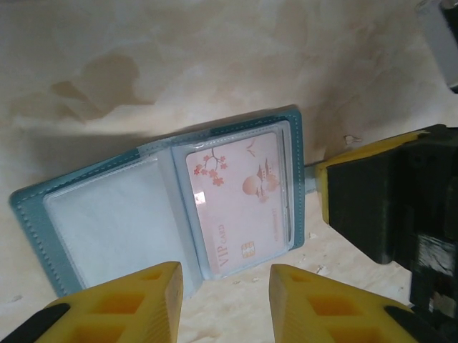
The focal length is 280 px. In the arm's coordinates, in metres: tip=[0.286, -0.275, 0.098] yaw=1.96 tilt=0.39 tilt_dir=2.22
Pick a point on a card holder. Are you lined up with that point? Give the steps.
Card holder: pixel (209, 200)
Where the gripper would land: (178, 193)
Offset right in the picture ≈ 0.017 m
Offset up in the picture ≈ -0.006 m
Picture right, in the arm's axes = (cos(yaw), sin(yaw)) = (cos(1.96), sin(1.96)) = (-0.379, 0.925)
Picture up, in the arm's axes = (-sin(yaw), cos(yaw)) = (-0.925, -0.379)
Move = offset right · picture right + offset up · picture up = 0.017 · (-0.379, 0.925) + (-0.006) · (-0.925, -0.379) = (-0.001, 0.018) m
Target = tip + move = (0.286, -0.275) + (-0.001, 0.018) = (0.285, -0.257) m
Distance to move = √((-0.001)² + 0.018²) = 0.018 m
Lined up (within 0.02 m)? 0.018 < 0.02, so yes
